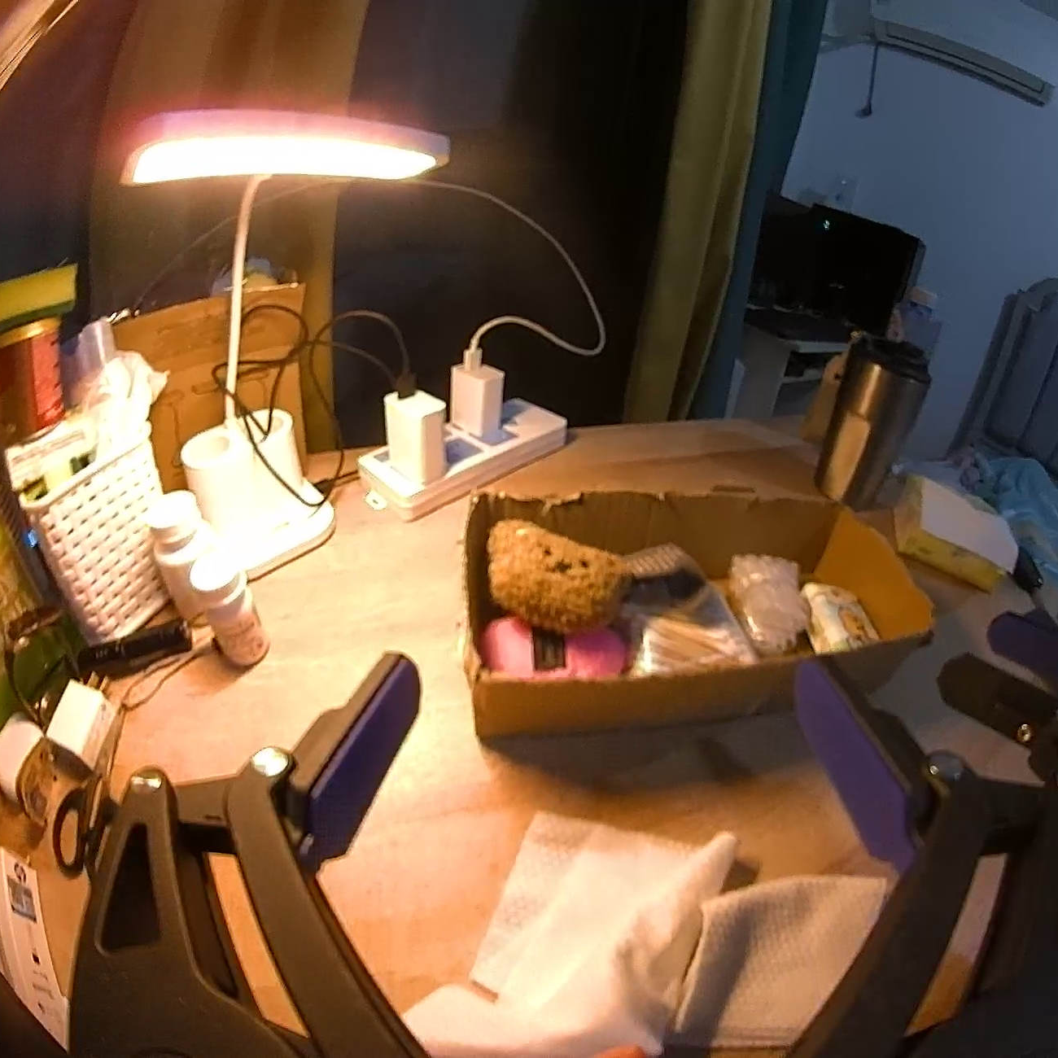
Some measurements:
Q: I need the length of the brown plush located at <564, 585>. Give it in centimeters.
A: approx. 6.8 cm
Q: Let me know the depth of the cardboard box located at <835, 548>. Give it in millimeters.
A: approx. 342 mm
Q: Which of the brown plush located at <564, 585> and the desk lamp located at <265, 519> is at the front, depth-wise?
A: the brown plush
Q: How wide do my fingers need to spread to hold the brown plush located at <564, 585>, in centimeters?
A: approx. 4.8 cm
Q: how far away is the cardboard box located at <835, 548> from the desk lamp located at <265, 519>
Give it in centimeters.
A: approx. 41.5 cm
